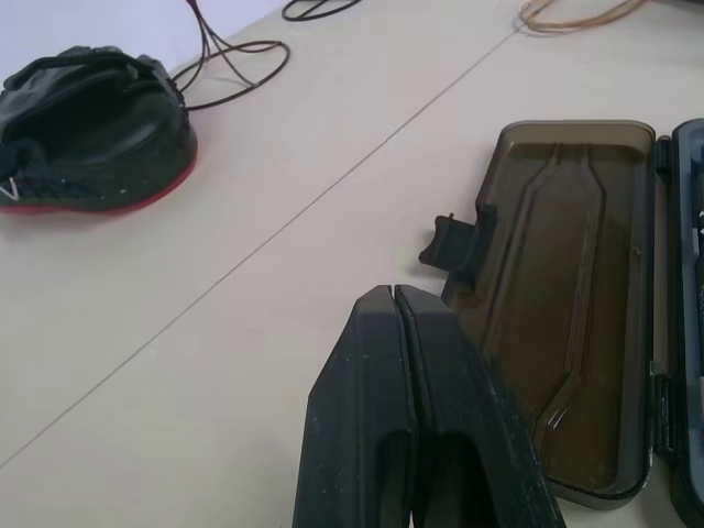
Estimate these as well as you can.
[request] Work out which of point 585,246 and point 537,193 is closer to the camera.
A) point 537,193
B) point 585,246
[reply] B
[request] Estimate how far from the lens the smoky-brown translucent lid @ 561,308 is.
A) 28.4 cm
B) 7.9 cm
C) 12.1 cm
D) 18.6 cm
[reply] D
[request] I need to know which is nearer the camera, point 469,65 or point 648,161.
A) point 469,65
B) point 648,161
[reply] B
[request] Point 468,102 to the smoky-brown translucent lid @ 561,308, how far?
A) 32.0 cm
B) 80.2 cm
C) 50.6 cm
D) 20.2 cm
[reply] D
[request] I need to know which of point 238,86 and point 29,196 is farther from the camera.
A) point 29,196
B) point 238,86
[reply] B
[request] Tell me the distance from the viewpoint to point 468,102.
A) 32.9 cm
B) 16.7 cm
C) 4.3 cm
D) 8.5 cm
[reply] A
